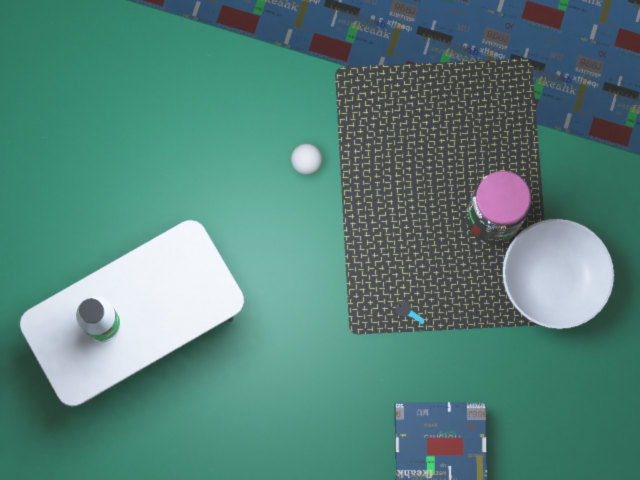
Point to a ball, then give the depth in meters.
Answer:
(306, 159), 2.176 meters

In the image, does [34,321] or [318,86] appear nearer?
[34,321]

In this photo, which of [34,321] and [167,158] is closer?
[34,321]

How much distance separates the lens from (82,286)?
2.08 metres

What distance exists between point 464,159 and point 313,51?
2.708 feet

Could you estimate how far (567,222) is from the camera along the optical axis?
2.16 m

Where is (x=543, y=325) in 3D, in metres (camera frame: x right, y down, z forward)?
(0.299, 0.114, 2.130)

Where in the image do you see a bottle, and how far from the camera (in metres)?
[98, 319], 1.956 metres

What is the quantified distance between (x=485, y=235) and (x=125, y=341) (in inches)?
19.79

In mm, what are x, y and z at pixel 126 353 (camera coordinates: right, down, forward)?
(-251, 147, 2067)

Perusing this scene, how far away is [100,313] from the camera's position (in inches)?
77.08

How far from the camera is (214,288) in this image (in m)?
2.08

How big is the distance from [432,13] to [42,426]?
1.24 m

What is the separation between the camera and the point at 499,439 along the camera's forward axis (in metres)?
2.14

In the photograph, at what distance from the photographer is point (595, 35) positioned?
2.99 m

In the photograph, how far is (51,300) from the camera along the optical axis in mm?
2080

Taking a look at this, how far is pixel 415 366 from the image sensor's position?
2163 millimetres

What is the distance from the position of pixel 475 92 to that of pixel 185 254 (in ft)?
1.57
